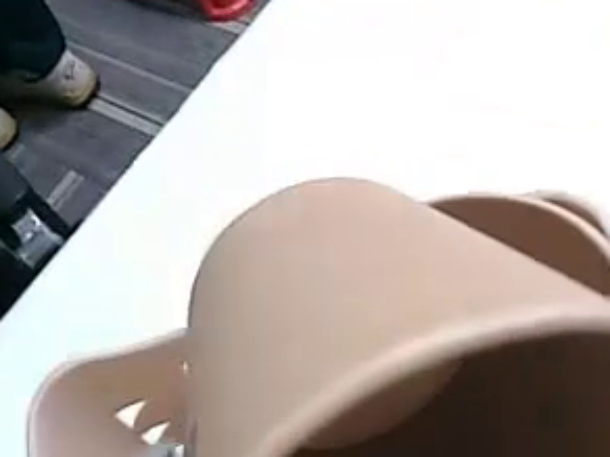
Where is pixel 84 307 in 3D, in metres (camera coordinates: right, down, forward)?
(-0.096, 0.035, 0.407)

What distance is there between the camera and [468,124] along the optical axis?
398mm

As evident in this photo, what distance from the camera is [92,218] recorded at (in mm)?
430

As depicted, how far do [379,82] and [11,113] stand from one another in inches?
49.39

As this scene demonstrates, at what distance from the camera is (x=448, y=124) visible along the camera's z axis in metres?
0.40

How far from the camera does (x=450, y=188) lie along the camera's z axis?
0.39 m

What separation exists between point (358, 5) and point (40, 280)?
19.1 cm

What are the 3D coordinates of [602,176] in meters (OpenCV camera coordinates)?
(0.111, -0.019, 0.372)

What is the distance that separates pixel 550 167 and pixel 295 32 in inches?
5.35

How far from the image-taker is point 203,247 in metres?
0.41

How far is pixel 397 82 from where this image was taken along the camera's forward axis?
0.42 m

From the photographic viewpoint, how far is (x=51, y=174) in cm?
146.5

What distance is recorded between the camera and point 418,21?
42.9 cm

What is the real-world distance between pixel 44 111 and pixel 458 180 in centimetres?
125.0

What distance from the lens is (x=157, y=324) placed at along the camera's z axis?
1.290ft

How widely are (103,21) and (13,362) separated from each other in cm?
126.5

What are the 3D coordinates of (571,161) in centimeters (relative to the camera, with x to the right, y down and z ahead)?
(10.1, -2.5, 37.9)
